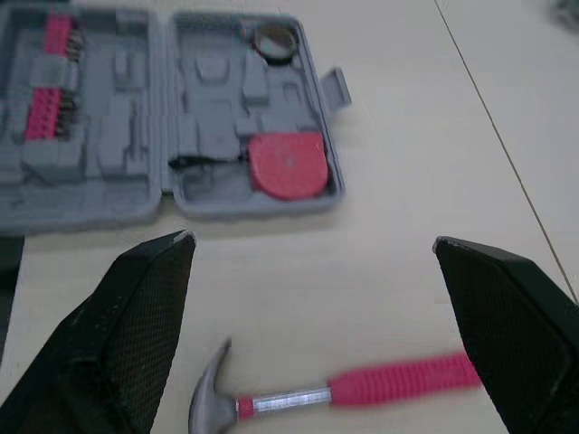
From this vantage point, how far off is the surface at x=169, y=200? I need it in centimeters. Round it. That's 25 centimeters.
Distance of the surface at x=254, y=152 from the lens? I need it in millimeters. Estimated at 253 millimeters.
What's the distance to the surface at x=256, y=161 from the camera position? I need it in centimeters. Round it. I'd say 25 centimeters.
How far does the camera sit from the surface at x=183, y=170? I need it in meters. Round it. Approximately 0.24 meters.
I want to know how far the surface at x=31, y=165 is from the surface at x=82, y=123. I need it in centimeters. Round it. About 5 centimeters.
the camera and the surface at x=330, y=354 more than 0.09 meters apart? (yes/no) yes
